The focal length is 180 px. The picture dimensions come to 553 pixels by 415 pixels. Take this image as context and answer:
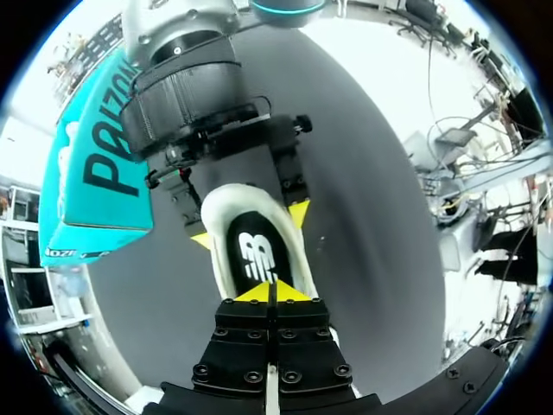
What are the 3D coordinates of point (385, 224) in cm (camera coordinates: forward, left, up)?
(20.3, -14.1, -1.6)

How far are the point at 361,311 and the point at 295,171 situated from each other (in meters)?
0.193

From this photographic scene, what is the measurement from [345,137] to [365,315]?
24.1 centimetres

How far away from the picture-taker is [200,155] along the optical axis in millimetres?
125

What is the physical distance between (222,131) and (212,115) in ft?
0.109

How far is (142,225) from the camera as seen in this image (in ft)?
0.692

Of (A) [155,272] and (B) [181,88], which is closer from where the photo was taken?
(B) [181,88]

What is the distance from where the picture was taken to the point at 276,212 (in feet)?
0.426

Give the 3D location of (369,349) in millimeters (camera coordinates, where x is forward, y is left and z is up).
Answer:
(181, -135, -198)

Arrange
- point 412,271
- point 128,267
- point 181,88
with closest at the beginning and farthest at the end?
point 181,88, point 412,271, point 128,267

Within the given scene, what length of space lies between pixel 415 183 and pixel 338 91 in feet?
0.609

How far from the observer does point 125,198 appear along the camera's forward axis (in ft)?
0.617

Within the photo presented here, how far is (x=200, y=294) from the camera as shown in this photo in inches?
8.52

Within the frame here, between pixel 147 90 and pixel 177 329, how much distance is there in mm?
305

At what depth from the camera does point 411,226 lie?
0.651ft

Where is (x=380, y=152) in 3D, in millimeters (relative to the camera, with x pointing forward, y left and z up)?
(216, -146, 83)

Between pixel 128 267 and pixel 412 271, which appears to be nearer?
pixel 412 271

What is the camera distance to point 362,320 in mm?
190

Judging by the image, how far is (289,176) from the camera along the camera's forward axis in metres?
0.148

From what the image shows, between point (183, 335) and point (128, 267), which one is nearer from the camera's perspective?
point (183, 335)

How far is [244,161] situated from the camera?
23.2 centimetres

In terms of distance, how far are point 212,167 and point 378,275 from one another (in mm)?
263

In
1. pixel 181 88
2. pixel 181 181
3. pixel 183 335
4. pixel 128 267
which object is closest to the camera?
pixel 181 88
